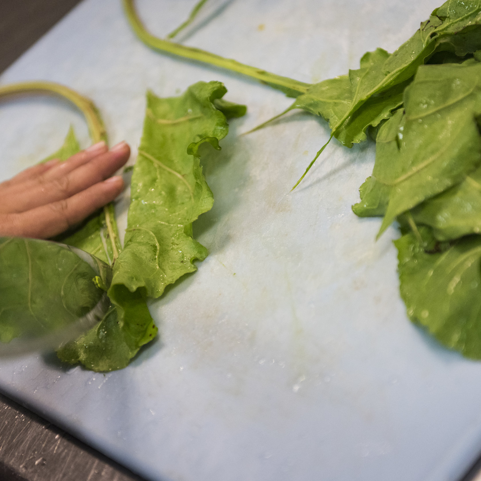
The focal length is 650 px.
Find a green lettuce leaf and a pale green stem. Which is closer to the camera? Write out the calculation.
Green lettuce leaf: at (158, 220), depth ≈ 41.3 cm
Pale green stem: at (72, 98), depth ≈ 50.7 cm
Comparison: 41.3 < 50.7
Closer to the camera: green lettuce leaf
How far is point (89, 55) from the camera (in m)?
0.547
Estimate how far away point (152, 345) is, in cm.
38.4
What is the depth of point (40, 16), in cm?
65.8
